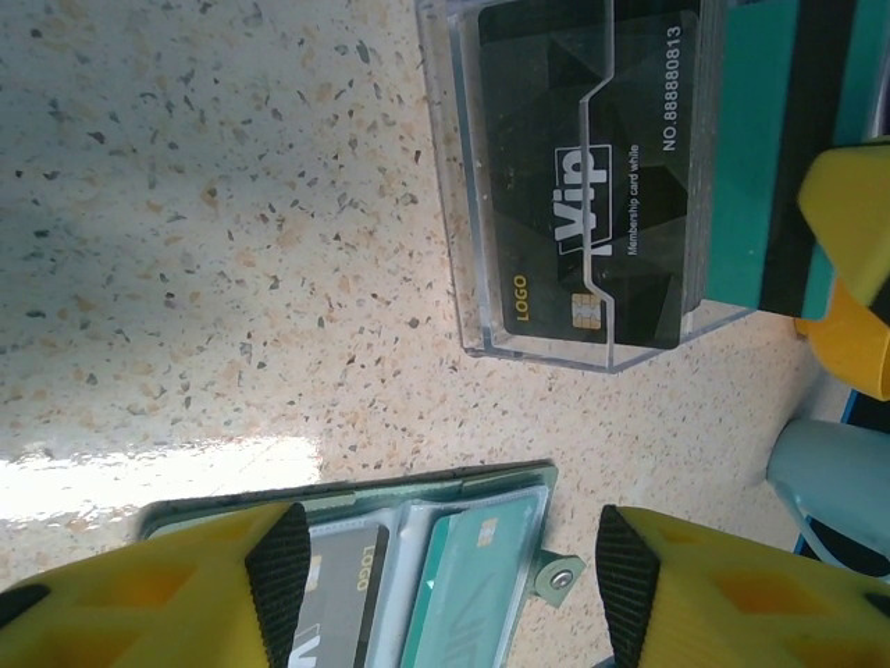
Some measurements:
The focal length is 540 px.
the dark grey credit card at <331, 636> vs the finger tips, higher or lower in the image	Lower.
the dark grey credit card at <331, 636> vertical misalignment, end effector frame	3.3 inches down.
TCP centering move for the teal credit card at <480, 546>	0.4 inches right; 3.3 inches down.
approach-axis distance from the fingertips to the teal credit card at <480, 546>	2.9 inches.
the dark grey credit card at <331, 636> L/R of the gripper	Left.
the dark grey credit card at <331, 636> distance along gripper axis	1.4 inches.
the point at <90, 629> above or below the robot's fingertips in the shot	Below.
